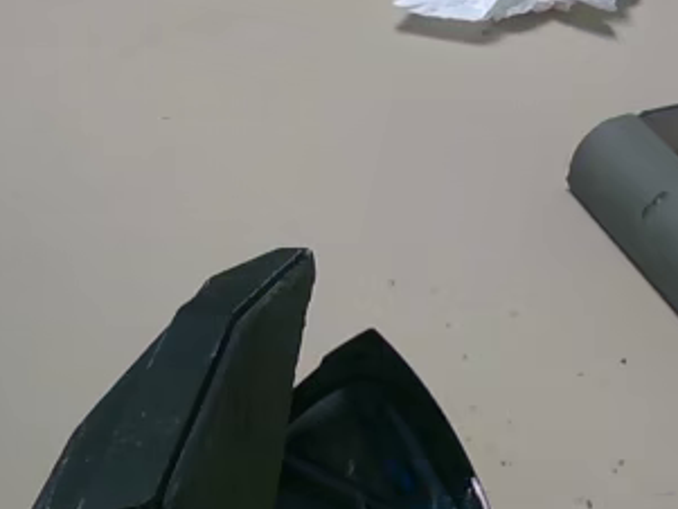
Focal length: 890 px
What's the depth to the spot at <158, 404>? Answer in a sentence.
That's 9 centimetres.
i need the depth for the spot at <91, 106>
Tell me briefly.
Approximately 28 centimetres.
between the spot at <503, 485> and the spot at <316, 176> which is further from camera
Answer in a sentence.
The spot at <316, 176>, it's more distant.
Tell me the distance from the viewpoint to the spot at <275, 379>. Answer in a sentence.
The camera is 11 centimetres from the spot at <275, 379>.
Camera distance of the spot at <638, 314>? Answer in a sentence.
That's 24 centimetres.
